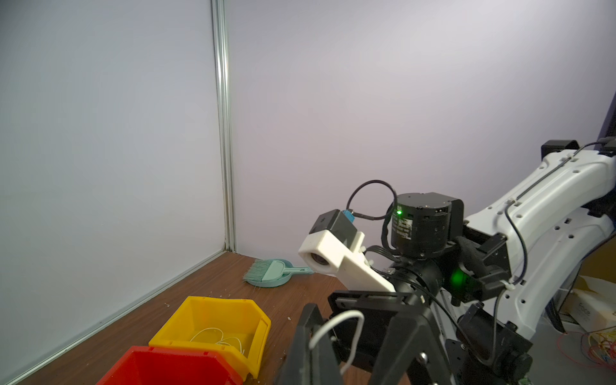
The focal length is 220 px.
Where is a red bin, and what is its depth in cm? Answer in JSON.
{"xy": [146, 365], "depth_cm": 34.6}
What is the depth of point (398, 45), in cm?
53.9
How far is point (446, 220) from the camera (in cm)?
20.9
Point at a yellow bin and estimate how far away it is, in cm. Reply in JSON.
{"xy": [208, 320], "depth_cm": 47.3}
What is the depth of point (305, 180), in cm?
70.6
